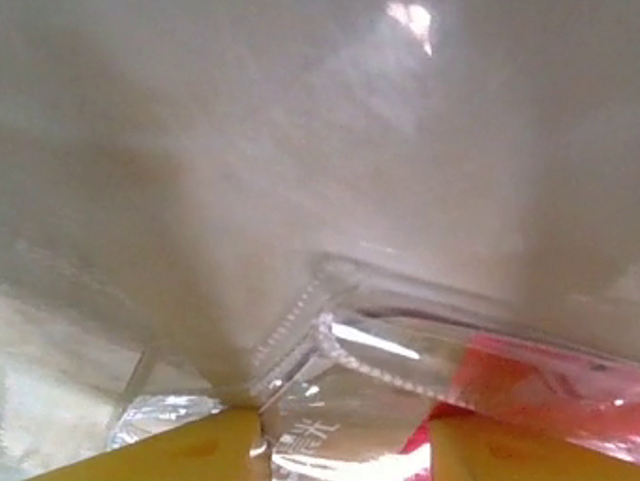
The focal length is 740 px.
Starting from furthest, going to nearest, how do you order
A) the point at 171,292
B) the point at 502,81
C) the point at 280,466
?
the point at 280,466
the point at 171,292
the point at 502,81

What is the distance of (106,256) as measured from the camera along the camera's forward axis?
5.9 cm

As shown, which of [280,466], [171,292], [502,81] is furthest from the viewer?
[280,466]

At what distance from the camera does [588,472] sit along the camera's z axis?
0.244ft

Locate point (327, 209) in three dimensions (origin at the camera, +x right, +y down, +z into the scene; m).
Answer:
(0.001, -0.002, 0.053)

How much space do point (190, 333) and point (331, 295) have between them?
1.5 cm

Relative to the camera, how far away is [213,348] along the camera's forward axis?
0.072 metres

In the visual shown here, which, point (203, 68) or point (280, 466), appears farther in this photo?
point (280, 466)

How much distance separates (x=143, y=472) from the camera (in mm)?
76

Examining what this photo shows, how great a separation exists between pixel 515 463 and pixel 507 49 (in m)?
0.051

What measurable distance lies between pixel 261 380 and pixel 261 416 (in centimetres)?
1.3

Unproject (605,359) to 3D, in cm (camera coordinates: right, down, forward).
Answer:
(2.7, 1.1, 6.9)

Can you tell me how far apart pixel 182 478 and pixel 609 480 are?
0.042 m

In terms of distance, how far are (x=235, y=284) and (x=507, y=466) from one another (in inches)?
1.38

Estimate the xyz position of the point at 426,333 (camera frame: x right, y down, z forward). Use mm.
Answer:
(10, 8, 66)

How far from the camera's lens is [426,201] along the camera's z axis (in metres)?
0.051

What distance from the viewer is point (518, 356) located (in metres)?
0.069

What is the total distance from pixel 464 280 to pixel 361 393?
0.074 feet

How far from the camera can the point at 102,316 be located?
0.067 metres

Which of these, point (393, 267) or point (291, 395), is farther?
point (291, 395)

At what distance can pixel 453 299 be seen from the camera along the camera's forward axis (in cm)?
6.2

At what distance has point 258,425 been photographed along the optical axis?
0.087 metres
